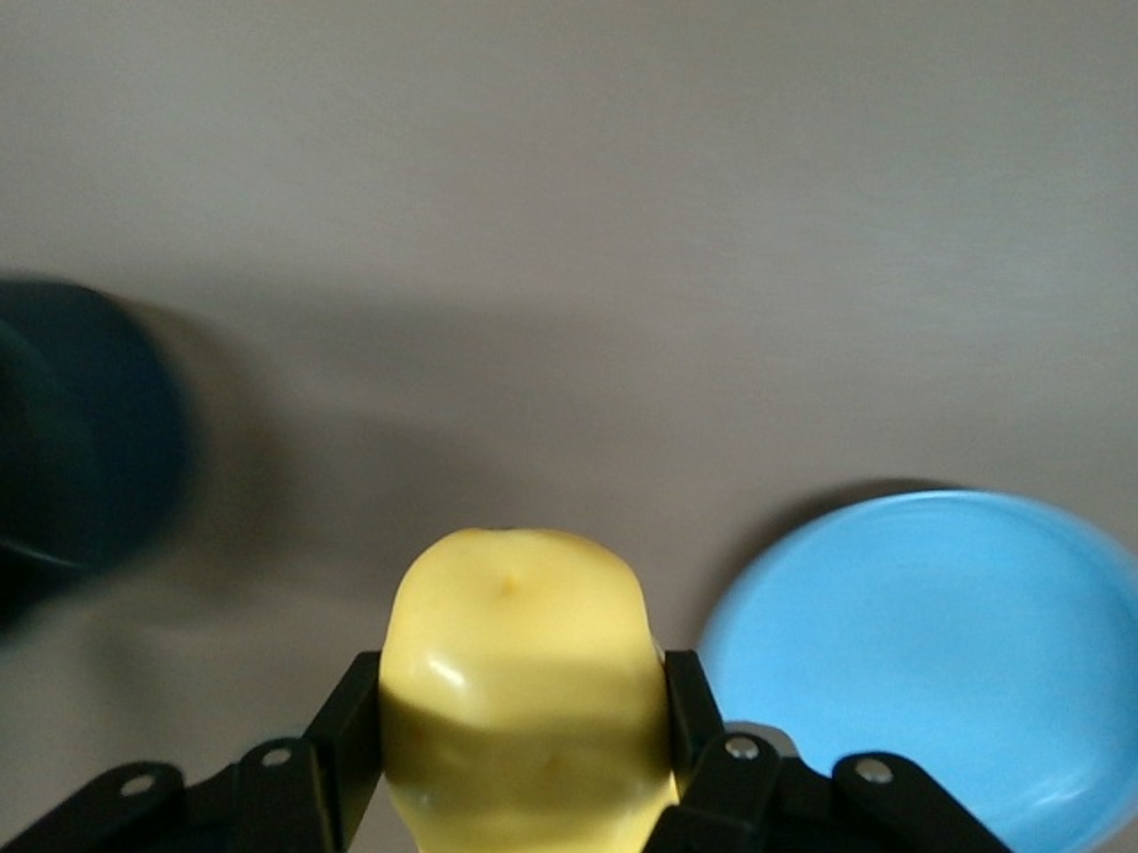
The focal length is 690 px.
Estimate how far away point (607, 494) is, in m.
0.323
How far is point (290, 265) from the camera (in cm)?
32.1
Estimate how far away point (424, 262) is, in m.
0.313
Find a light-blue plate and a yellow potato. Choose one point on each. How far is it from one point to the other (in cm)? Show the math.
Light-blue plate: at (946, 629), depth ≈ 30.9 cm
Yellow potato: at (523, 701), depth ≈ 12.8 cm
Difference across the image ≈ 18.3 cm
Depth difference = 30.9 - 12.8 = 18.1 cm
Total distance = sqrt(difference across the image^2 + depth difference^2) = sqrt(18.3^2 + 18.1^2) = 25.7 cm
